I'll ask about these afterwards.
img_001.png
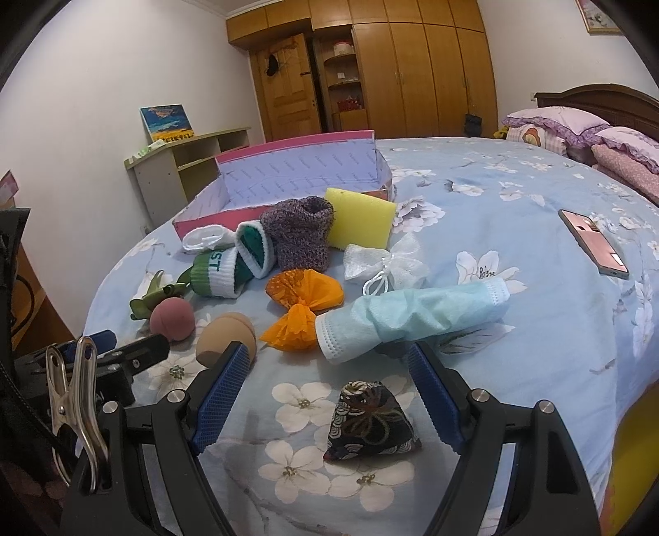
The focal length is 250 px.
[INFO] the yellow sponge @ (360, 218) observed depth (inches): 8.8
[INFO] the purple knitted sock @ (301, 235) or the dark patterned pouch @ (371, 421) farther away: purple knitted sock
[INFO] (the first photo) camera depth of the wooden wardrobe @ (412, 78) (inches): 80.6
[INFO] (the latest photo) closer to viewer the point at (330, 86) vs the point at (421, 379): point at (421, 379)
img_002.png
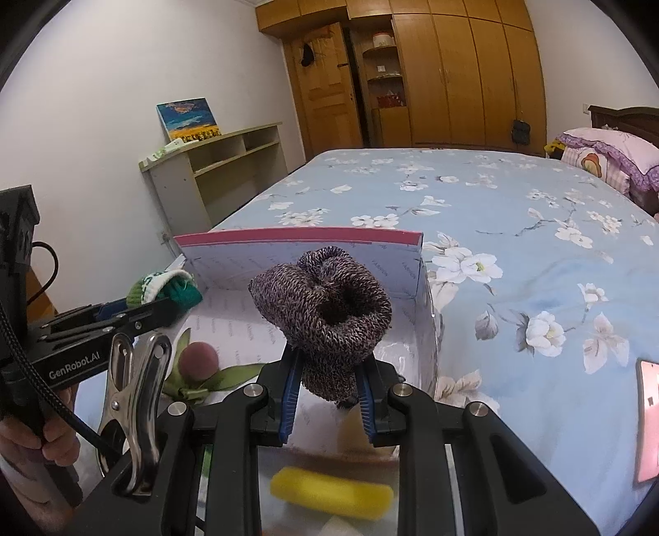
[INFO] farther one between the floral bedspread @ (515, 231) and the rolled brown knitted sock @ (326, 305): floral bedspread
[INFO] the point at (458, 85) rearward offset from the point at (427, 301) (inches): 61.2
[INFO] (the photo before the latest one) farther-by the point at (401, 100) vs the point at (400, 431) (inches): 83.6
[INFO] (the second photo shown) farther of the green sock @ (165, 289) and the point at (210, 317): point at (210, 317)
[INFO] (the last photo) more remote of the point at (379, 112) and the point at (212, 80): point at (379, 112)
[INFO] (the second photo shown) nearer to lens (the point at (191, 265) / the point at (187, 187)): point at (191, 265)
